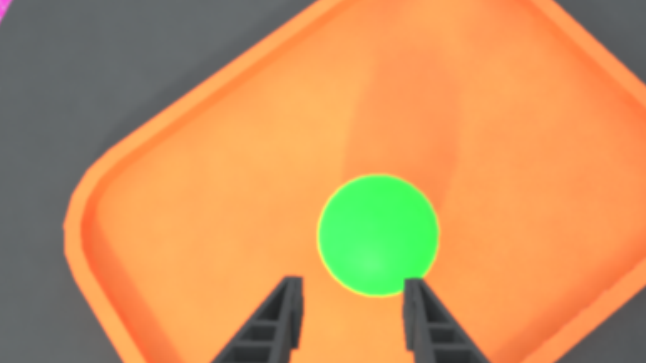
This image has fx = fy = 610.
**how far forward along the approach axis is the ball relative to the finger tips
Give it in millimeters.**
28 millimetres.

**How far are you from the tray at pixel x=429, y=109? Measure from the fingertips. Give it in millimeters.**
111 millimetres.

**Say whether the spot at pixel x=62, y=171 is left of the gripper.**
Yep.

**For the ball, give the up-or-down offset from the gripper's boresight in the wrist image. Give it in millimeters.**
Up by 6 millimetres.

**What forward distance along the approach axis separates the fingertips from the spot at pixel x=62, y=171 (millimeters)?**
104 millimetres.

